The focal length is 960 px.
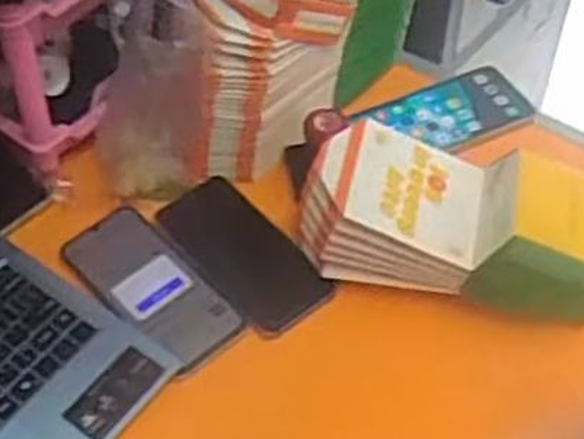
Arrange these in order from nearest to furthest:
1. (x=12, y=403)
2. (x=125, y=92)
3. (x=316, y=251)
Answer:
(x=12, y=403) → (x=316, y=251) → (x=125, y=92)

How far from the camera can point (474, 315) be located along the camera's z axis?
32.18 inches

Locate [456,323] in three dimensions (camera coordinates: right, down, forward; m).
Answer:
(0.136, 0.086, 0.819)

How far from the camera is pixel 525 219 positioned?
30.90 inches

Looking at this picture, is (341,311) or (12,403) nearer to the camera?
(12,403)

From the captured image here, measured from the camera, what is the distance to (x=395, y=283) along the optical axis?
779 millimetres

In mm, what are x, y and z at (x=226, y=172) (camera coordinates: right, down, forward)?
(-59, -42, 860)

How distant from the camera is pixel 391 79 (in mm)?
968

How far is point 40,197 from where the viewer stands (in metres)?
0.84

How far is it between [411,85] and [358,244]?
29.0 centimetres

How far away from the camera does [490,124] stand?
90.7cm

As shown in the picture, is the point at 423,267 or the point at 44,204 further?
the point at 44,204

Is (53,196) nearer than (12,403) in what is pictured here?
No

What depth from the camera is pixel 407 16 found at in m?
0.92

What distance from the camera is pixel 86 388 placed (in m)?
0.72

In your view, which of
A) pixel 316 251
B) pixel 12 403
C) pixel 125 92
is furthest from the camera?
pixel 125 92

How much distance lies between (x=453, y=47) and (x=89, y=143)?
431 mm

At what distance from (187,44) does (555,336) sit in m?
0.40

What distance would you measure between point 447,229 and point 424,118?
7.15 inches

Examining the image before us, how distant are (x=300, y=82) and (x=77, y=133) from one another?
0.21 meters

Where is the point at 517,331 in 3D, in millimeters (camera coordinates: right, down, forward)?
(189, 94, 831)

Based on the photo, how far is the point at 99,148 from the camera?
87.2 centimetres

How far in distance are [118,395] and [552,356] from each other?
0.38 m
